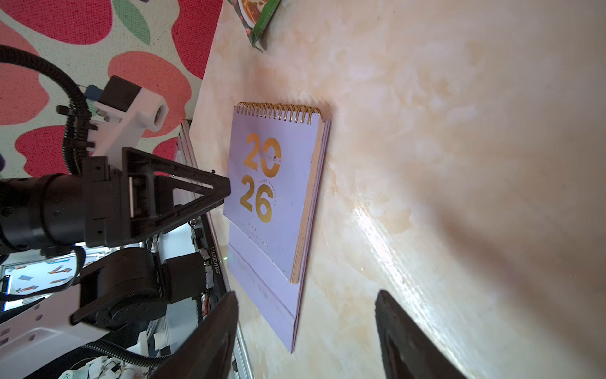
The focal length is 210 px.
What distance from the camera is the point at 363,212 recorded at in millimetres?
149

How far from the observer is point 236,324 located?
0.321 ft

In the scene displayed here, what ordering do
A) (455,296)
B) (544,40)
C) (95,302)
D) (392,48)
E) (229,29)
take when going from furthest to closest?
1. (229,29)
2. (95,302)
3. (392,48)
4. (455,296)
5. (544,40)

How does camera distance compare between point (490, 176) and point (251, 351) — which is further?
point (251, 351)

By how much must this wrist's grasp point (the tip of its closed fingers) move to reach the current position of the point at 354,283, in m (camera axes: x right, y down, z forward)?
(0.036, 0.018, 0.061)

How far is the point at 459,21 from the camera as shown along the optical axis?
10.7 cm

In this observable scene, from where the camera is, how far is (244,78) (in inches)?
10.70

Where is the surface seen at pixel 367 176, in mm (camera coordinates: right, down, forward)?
(43, -5, 146)

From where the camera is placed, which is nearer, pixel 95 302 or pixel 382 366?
pixel 382 366

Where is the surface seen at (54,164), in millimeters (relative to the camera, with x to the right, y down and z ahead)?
(-526, -36, 445)

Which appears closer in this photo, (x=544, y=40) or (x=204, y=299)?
(x=544, y=40)

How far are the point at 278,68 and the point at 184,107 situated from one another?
1.194 ft

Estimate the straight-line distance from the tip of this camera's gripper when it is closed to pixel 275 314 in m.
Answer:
0.16

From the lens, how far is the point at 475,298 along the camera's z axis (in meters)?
0.10

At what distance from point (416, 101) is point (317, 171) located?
0.08 m

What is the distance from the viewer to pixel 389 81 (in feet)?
0.44

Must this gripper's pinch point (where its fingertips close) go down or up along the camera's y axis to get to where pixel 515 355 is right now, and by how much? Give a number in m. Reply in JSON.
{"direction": "down", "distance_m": 0.022}

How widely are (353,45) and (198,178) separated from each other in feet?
0.51

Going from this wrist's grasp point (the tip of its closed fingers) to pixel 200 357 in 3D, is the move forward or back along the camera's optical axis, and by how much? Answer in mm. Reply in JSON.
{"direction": "back", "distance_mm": 25}

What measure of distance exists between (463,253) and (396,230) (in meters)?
0.03

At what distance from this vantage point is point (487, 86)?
0.10 meters

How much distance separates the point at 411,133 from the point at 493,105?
0.120 feet

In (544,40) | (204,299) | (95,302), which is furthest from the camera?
(204,299)

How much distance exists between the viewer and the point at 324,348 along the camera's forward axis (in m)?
0.18

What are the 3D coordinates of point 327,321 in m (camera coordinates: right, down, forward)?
(0.020, 0.107, 0.176)

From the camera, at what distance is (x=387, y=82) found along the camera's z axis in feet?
0.44

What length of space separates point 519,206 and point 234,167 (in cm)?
25.7
